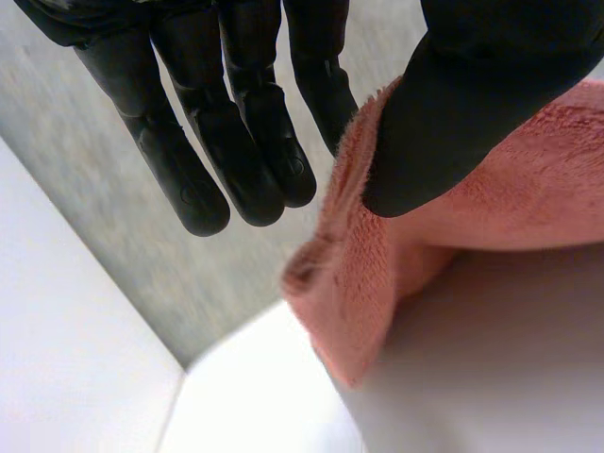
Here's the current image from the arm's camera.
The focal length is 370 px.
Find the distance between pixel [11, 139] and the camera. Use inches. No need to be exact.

Around 23 in.

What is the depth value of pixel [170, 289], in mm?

I'd estimate 646 mm.

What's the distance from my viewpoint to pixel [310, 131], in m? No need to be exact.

It's roughly 0.65 m from the lens.

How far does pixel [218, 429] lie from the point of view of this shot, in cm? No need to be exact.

The depth is 41 cm.

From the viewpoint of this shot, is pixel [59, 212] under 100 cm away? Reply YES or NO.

YES

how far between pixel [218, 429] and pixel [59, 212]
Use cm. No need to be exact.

Close to 44 cm.

